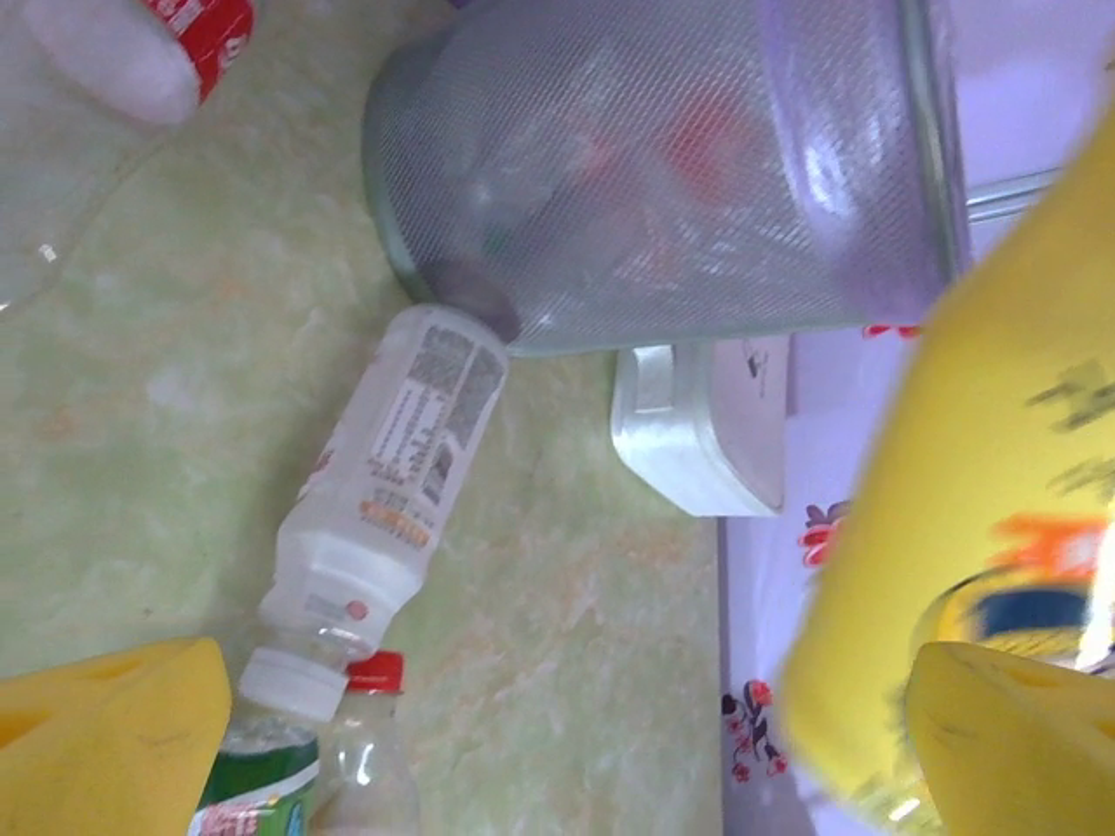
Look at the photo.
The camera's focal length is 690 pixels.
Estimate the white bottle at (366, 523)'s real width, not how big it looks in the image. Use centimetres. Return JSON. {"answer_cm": 6.3}
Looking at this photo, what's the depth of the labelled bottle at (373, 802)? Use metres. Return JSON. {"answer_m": 0.325}
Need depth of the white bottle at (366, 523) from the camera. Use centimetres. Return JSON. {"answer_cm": 28.7}
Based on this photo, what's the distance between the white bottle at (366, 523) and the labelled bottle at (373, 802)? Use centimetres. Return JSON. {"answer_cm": 14.4}
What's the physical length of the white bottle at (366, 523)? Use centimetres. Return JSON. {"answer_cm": 19.6}
